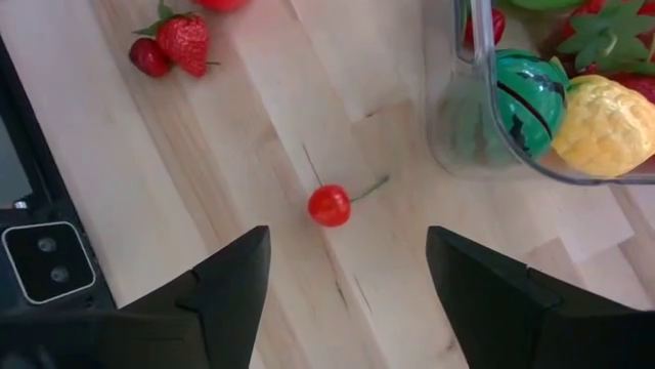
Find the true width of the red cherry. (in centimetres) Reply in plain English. 2.5 centimetres wide.
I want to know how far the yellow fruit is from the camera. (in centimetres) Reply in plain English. I'd say 16.7 centimetres.
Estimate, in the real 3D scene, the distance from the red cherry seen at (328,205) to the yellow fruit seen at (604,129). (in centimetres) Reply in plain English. Just about 14.8 centimetres.
